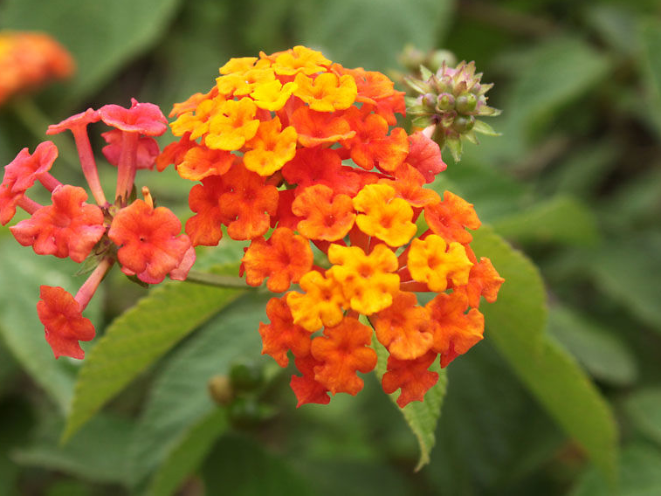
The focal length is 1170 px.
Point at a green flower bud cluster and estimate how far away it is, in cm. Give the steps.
Location: (450, 104)
Opposite edges: (419, 68), (492, 135)
Apparent span = √((492 − 419)² + (135 − 68)²) = 99 px
Actual span ≈ 1.0 cm
Depth = focal length × actual span ÷ apparent span = 1170 × 1.0 ÷ 99 = 11.8 cm
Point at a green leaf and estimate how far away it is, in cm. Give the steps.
Location: (545, 354)
Opposite edges: (475, 231), (613, 476)
Apparent span = √((613 − 475)² + (476 − 231)²) = 281 px
Actual span ≈ 3.2 cm
Depth = focal length × actual span ÷ apparent span = 1170 × 3.2 ÷ 281 = 13.3 cm
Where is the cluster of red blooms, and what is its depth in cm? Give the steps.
Location: (338, 214)
Opposite edges: (228, 62), (435, 382)
Apparent span = √((435 − 228)² + (382 − 62)²) = 381 px
Actual span ≈ 3.6 cm
Depth = focal length × actual span ÷ apparent span = 1170 × 3.6 ÷ 381 = 11.1 cm
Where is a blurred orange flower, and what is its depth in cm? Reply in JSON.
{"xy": [3, 72], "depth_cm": 21.8}
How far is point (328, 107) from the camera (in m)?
0.113
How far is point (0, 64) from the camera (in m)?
0.219
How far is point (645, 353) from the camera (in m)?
0.194
